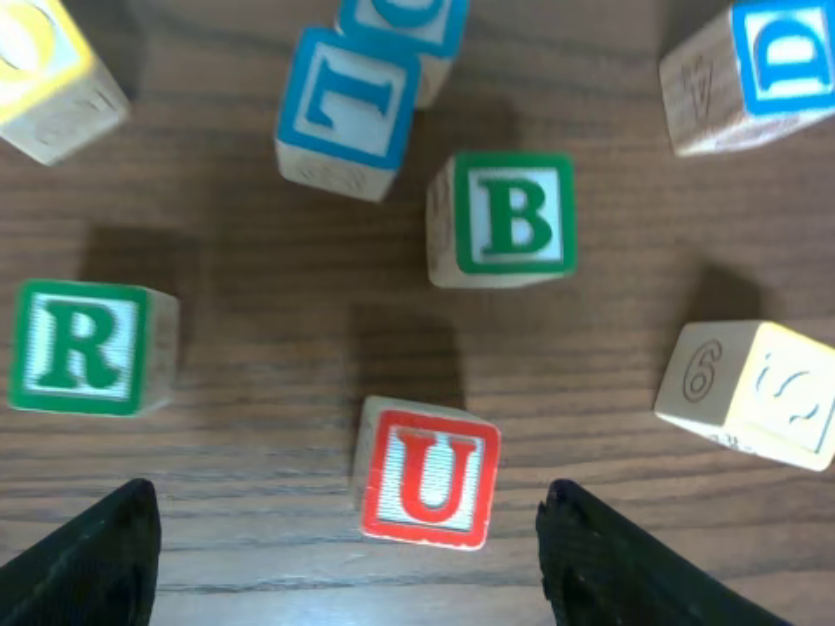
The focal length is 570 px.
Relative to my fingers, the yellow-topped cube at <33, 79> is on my left.
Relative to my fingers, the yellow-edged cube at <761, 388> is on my right.
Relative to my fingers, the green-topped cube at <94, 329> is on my left.
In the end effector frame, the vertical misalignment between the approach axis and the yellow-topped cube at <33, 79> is six centimetres up.
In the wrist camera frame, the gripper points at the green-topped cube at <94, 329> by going up.
